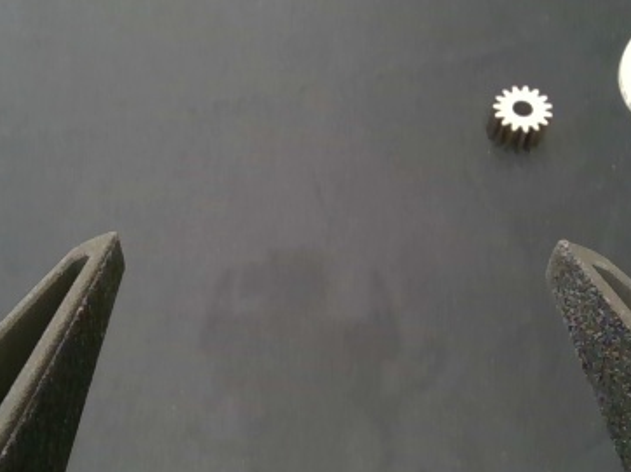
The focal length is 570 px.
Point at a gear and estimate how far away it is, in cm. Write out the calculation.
Position in the image: (523, 108)
Edges: (510, 146), (529, 88)
Span in the image = √((529 - 510)² + (146 - 88)²) = 61 px
Actual span ≈ 4.5 cm
Distance from the camera = focal length · actual span / span in the image = 570 · 4.5 / 61 = 42.0 cm
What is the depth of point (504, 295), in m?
0.390
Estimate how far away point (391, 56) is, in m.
0.480
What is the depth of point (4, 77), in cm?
50.4
